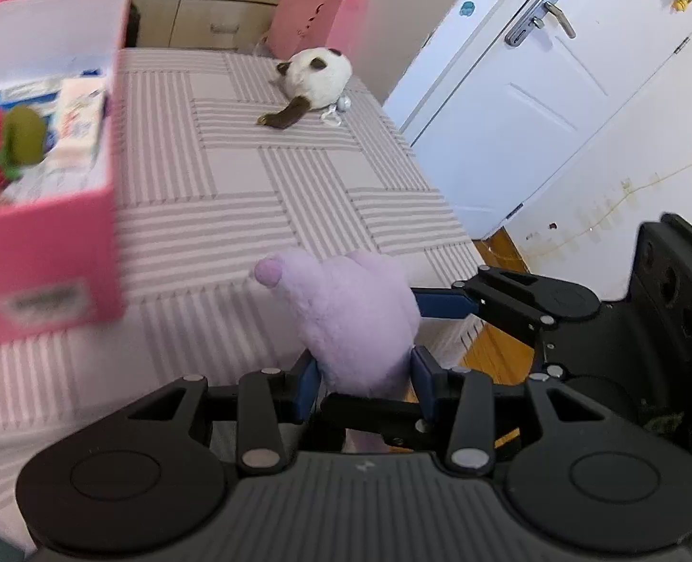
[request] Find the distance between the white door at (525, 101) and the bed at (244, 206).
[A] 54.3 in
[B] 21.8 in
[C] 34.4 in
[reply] [C]
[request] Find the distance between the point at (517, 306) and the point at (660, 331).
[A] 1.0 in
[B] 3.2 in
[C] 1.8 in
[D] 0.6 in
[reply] [B]
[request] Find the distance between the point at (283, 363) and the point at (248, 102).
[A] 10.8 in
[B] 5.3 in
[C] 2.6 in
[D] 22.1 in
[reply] [A]
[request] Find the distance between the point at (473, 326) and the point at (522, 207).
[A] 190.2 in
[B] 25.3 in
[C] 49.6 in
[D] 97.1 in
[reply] [C]
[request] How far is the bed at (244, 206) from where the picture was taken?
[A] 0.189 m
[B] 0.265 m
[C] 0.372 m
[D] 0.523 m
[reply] [B]
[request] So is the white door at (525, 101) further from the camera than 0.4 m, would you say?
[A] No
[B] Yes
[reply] [B]
